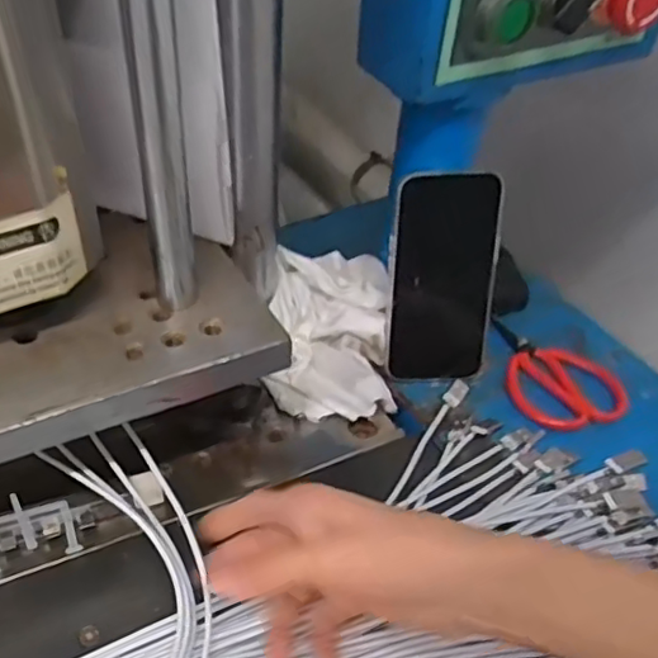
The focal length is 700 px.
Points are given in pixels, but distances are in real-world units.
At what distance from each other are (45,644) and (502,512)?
0.324 m

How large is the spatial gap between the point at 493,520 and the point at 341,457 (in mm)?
118

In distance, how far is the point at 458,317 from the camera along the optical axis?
1.909 ft

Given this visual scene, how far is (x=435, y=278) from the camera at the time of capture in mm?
587

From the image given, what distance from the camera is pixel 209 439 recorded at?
0.495 metres

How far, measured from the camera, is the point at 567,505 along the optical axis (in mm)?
455

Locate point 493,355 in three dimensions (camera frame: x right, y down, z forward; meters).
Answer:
(0.123, 0.026, 0.589)

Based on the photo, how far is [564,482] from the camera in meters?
0.486

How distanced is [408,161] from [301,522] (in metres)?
0.305

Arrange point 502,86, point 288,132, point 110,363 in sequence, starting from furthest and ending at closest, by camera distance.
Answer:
1. point 288,132
2. point 502,86
3. point 110,363

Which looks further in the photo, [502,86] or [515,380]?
[515,380]

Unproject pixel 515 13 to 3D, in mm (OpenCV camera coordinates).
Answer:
(96, -168, 455)

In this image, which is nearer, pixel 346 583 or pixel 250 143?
pixel 346 583

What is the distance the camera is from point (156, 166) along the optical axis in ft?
1.235

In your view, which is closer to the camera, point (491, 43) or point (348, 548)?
point (348, 548)

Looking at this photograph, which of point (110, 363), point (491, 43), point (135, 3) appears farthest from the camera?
point (491, 43)

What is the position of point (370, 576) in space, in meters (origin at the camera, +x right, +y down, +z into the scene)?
(0.020, 0.118, 0.331)

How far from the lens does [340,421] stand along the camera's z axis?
0.529 metres

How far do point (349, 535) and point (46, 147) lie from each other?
268 millimetres

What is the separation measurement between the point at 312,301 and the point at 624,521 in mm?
265

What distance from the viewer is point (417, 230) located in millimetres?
583

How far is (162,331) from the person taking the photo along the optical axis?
0.409m

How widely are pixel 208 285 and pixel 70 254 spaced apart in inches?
3.77
